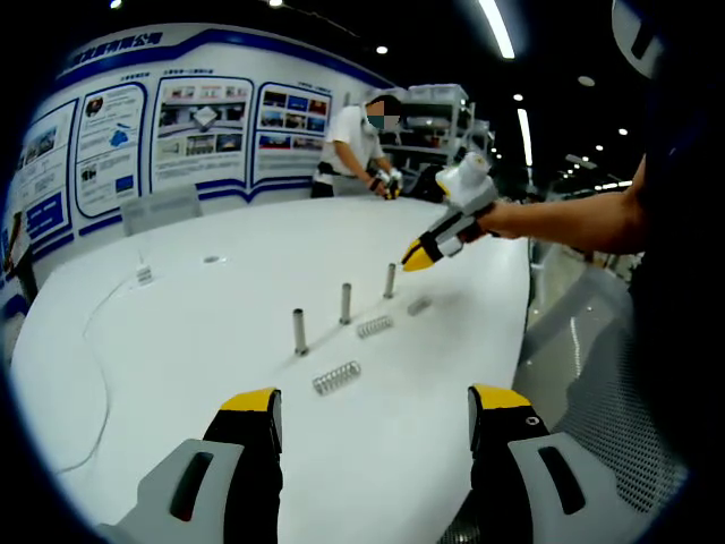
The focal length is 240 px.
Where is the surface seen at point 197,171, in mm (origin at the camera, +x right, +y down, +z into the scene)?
(-1489, -923, 1531)

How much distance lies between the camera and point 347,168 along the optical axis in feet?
4.89

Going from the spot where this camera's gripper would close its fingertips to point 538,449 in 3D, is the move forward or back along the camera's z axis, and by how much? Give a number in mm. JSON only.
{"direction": "back", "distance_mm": 69}

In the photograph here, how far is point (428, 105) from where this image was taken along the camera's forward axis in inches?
79.69

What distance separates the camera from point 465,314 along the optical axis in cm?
37.6

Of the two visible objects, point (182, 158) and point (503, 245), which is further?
point (182, 158)

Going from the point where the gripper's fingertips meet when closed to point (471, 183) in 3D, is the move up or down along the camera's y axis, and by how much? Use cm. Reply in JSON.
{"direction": "up", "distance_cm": 18.5}

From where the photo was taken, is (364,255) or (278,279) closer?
(278,279)

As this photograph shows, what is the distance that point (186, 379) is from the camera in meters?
0.19

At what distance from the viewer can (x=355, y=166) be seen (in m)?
1.35

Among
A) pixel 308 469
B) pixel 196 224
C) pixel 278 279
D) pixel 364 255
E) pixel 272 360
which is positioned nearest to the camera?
pixel 308 469

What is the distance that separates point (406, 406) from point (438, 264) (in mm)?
409

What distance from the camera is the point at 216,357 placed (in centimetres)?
23.2

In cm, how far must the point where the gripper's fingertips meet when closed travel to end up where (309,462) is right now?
11.0

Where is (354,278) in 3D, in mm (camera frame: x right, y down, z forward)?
(-30, -1, 456)

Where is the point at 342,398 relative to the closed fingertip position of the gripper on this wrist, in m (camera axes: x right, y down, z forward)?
(-0.031, 0.060, 0.101)

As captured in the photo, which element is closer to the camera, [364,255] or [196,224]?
[364,255]

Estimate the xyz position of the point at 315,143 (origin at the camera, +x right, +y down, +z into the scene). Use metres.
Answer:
(-0.622, -1.544, 2.389)

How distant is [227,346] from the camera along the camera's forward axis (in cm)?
25.1

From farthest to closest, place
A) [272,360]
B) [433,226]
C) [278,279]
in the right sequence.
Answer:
[278,279], [433,226], [272,360]

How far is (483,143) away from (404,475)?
357.5 cm

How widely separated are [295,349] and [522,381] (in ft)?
1.07

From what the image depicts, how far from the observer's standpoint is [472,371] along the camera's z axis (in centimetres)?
26.1

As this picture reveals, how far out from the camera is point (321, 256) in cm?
53.5

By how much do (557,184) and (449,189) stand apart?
5.91m

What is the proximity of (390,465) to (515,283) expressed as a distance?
0.52 metres

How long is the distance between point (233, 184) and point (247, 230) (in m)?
1.66
